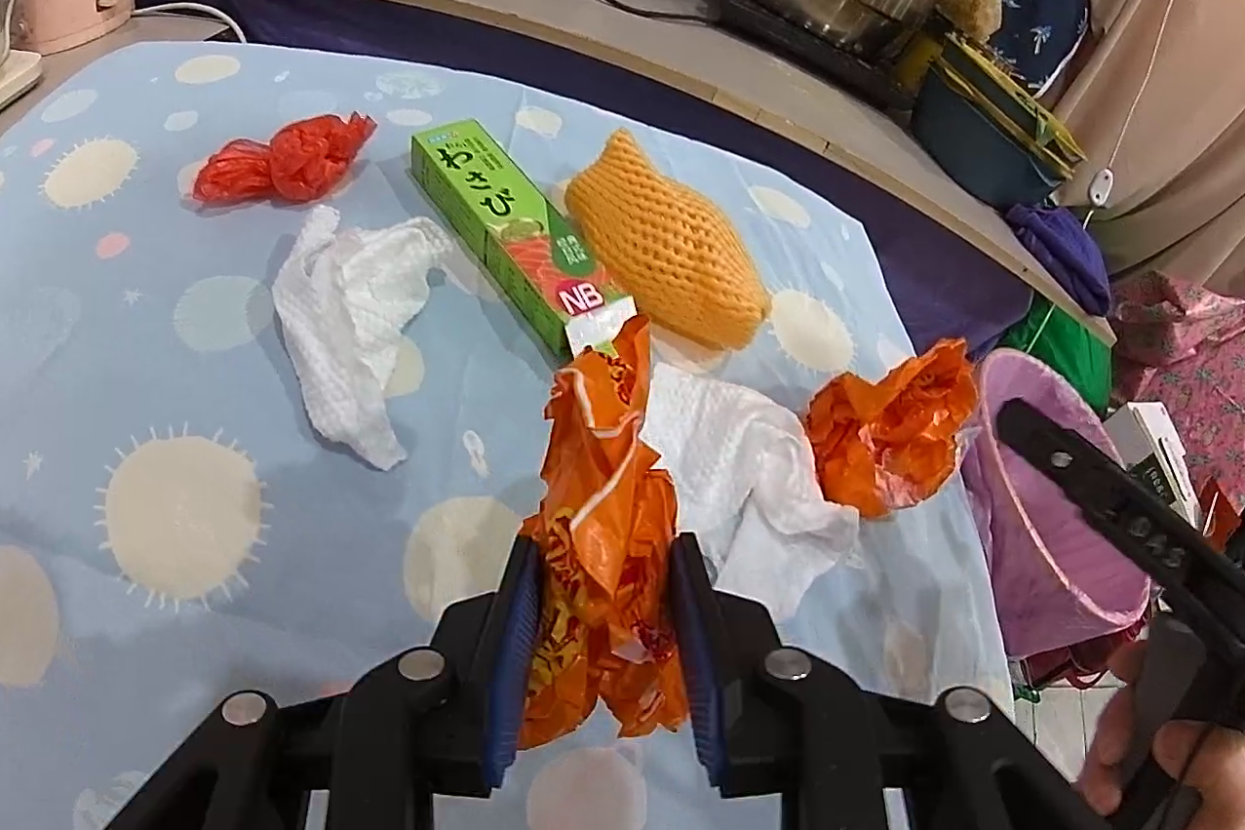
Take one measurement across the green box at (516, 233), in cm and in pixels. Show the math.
True span ~ 4.4 cm
Endpoints: (481, 262), (552, 206)
Span in pixels = sqrt((552 - 481)**2 + (262 - 206)**2) = 90 px
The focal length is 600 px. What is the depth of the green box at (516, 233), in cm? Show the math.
Depth = focal length * true span / span in pixels = 600 * 4.4 / 90 = 29.3 cm
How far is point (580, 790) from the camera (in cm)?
16.7
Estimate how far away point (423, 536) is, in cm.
20.1
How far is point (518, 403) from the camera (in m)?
0.250
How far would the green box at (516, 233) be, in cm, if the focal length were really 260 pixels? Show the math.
Depth = focal length * true span / span in pixels = 260 * 4.4 / 90 = 12.7 cm
